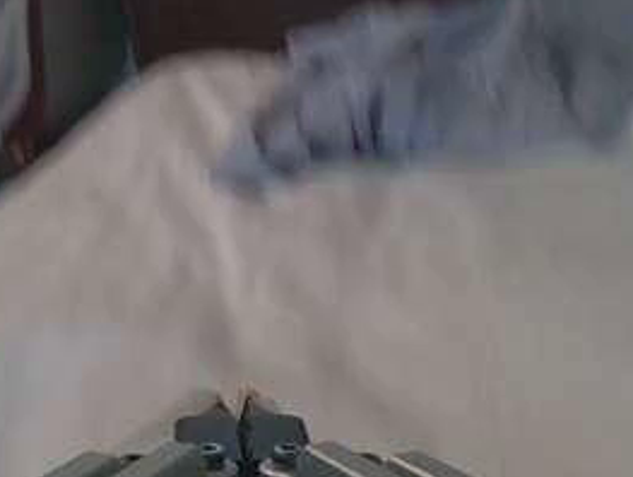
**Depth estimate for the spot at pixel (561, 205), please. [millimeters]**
around 785 millimeters

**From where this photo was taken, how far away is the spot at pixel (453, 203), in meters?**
around 0.83 meters

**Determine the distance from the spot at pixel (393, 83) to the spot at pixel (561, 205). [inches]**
around 10 inches

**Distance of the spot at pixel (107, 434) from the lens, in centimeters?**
around 55 centimeters

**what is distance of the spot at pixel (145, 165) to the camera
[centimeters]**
around 112 centimeters

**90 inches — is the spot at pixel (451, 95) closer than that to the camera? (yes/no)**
yes

